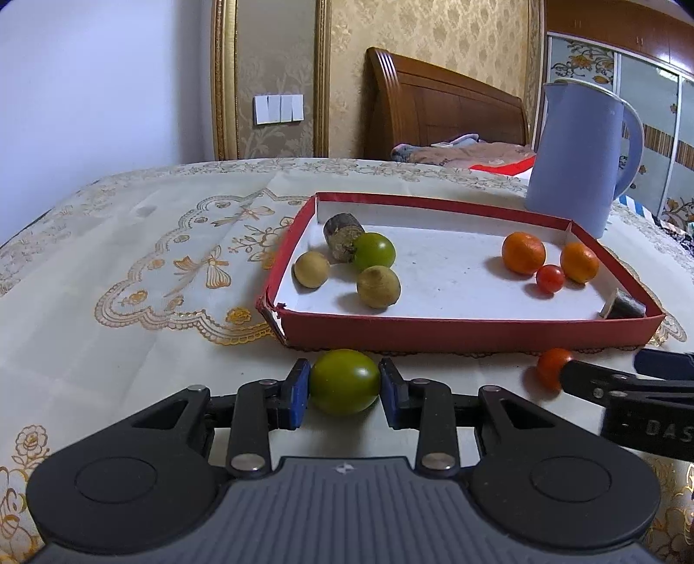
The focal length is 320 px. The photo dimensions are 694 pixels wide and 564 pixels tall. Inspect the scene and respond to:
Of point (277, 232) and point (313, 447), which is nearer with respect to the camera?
point (313, 447)

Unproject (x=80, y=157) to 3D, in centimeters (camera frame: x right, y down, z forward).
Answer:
(-70.3, -34.8, 59.9)

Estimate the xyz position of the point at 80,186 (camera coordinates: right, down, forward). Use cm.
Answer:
(-71.4, -27.5, 63.0)

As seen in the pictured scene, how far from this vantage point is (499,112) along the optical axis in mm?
1753

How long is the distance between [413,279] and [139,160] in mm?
875

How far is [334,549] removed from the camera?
38 mm

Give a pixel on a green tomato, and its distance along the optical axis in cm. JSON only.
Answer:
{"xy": [345, 382], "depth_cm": 13.3}

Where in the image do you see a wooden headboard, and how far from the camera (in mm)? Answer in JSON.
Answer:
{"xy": [447, 104], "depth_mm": 1355}

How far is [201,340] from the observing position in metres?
0.195

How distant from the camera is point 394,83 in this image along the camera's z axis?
108.5 centimetres

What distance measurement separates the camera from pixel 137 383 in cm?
16.0

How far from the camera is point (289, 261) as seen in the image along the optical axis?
242mm

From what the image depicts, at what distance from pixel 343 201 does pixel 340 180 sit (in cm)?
18.3

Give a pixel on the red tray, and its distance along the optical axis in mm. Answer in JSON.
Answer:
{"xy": [434, 332], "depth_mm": 177}

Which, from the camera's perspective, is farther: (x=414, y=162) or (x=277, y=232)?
(x=414, y=162)

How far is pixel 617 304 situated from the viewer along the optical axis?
19.5 cm

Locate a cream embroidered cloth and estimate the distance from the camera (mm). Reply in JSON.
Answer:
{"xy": [152, 269], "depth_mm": 265}

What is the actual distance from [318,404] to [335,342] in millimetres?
51

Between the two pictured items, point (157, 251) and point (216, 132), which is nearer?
point (157, 251)

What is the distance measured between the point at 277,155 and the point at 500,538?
42.19 inches

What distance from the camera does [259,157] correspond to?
931 millimetres
